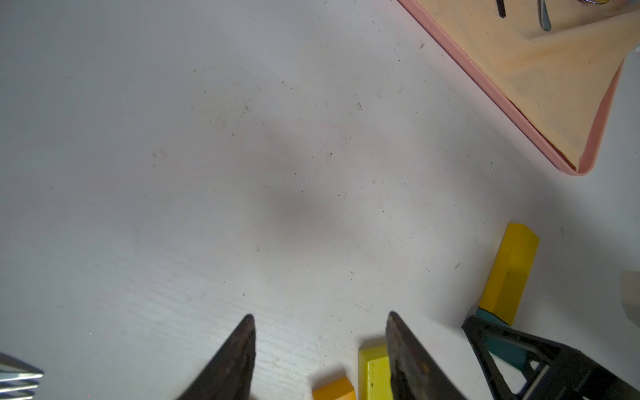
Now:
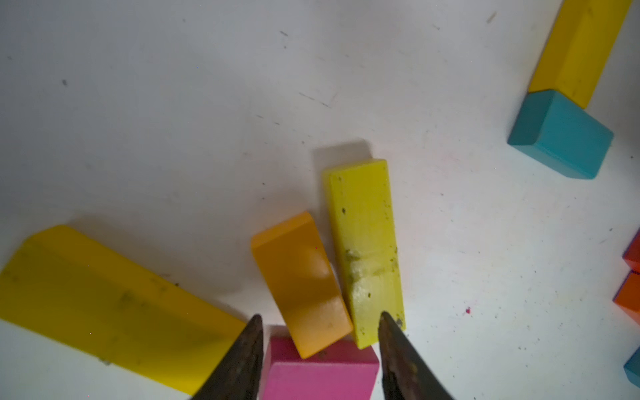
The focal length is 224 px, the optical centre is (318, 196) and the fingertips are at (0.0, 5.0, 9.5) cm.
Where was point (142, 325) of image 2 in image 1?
out of view
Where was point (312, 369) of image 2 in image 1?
out of view
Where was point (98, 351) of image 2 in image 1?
out of view
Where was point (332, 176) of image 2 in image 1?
[369, 362]
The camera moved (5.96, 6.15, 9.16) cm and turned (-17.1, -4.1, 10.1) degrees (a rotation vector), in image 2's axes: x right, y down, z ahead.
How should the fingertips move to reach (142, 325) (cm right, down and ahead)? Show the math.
Match in image 1: out of view, so can't triangulate
Estimated depth ≈ 8.9 cm
Right of the camera ≈ -7.0 cm
Down from the camera ≈ 4.8 cm
From the fingertips = (right, down, depth) - fingertips = (-7.0, 4.8, 8.9) - (0.0, 5.0, 9.5) = (-7.0, -0.2, -0.6) cm
Between the fingers? no
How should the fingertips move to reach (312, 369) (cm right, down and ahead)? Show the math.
Match in image 1: out of view, so can't triangulate
Estimated depth ≈ 11.2 cm
Right of the camera ≈ -0.3 cm
Down from the camera ≈ 8.1 cm
From the fingertips = (right, down, depth) - fingertips = (-0.3, 8.1, 11.2) - (0.0, 5.0, 9.5) = (-0.3, 3.1, 1.7) cm
Between the fingers? no
